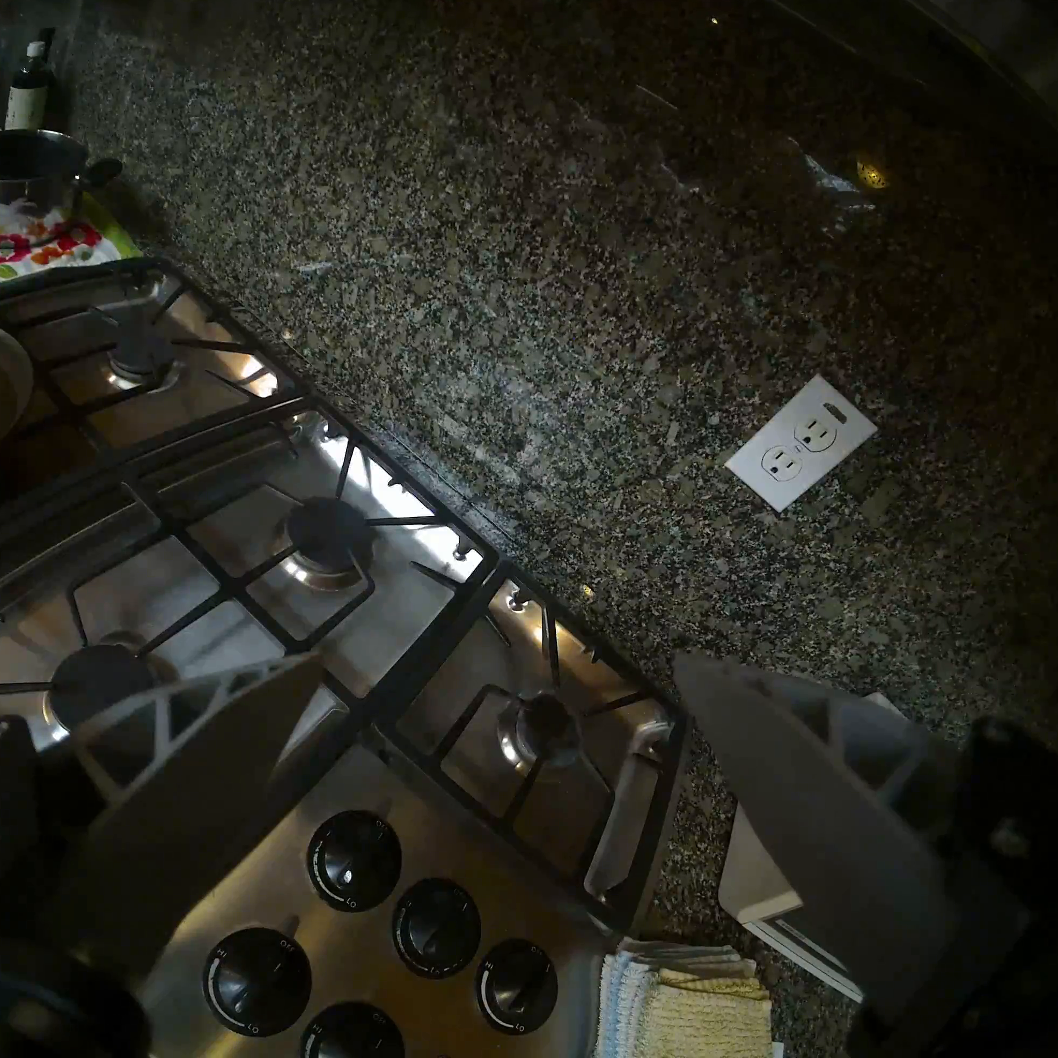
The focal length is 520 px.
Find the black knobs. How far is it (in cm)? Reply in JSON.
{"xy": [353, 859], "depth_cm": 34.0}
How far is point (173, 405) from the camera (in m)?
0.519
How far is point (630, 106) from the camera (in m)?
0.376
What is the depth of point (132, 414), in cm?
48.3
